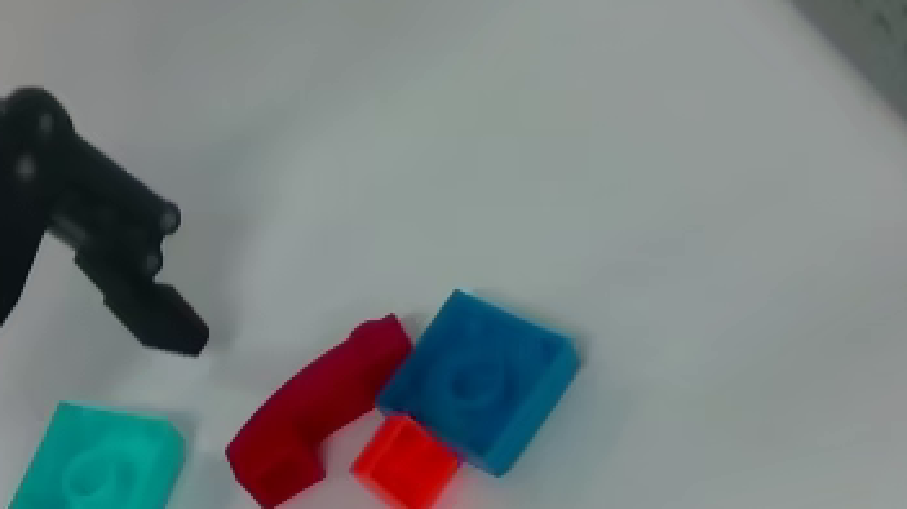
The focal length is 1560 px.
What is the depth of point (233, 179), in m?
0.402
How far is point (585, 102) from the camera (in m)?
0.371
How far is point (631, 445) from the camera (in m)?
0.323
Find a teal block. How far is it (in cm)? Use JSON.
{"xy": [99, 479], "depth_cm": 35.6}
